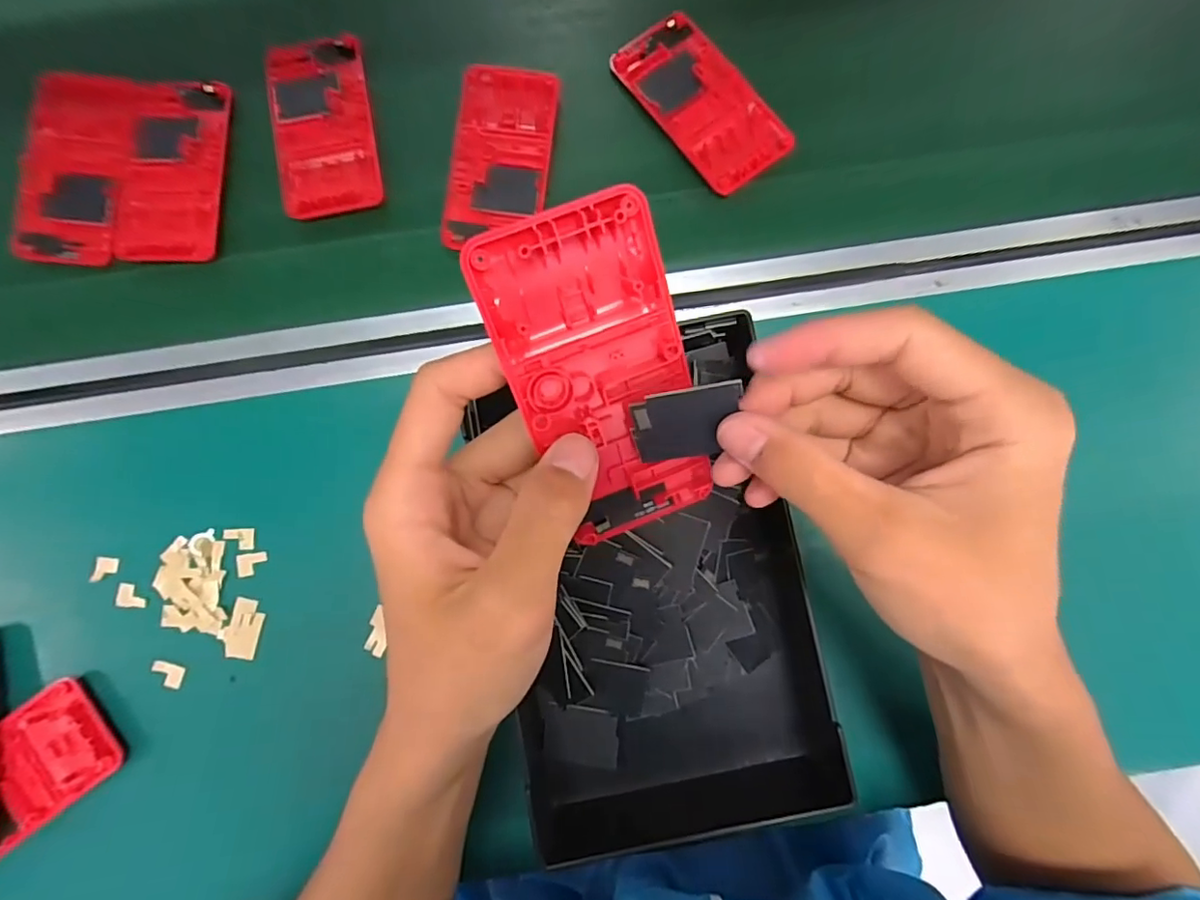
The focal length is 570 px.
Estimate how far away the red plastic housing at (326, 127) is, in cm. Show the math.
Opposite edges: (309, 41), (336, 215)
Real size ≈ 11.3 cm
Size in pixels = √((336 - 309)² + (215 - 41)²) = 176 px
Depth = focal length · real size / size in pixels = 570 · 11.3 / 176 = 36.6 cm
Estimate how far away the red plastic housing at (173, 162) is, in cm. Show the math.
Opposite edges: (181, 82), (162, 263)
Real size ≈ 11.6 cm
Size in pixels = √((181 - 162)² + (263 - 82)²) = 182 px
Depth = focal length · real size / size in pixels = 570 · 11.6 / 182 = 36.3 cm
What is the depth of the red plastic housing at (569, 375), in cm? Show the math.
Opposite edges: (544, 211), (659, 518)
Real size ≈ 11.6 cm
Size in pixels = √((659 - 544)² + (518 - 211)²) = 328 px
Depth = focal length · real size / size in pixels = 570 · 11.6 / 328 = 20.2 cm
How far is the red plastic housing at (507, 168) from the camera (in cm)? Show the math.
Opposite edges: (485, 64), (459, 250)
Real size ≈ 11.9 cm
Size in pixels = √((485 - 459)² + (250 - 64)²) = 188 px
Depth = focal length · real size / size in pixels = 570 · 11.9 / 188 = 36.1 cm
